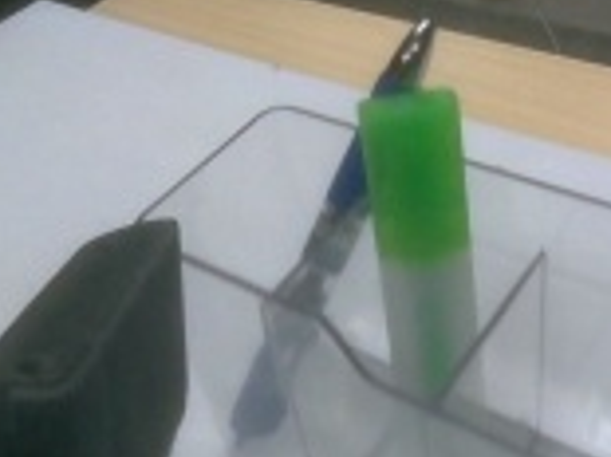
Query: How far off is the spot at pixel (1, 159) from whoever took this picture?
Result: Around 0.429 meters.
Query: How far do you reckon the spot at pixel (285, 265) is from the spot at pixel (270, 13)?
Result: Around 0.314 meters.
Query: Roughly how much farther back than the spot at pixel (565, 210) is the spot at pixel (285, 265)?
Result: Around 0.068 meters.
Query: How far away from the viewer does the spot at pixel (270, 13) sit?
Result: Around 0.545 meters.
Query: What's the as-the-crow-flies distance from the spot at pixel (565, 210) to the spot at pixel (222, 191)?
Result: Around 0.091 meters.
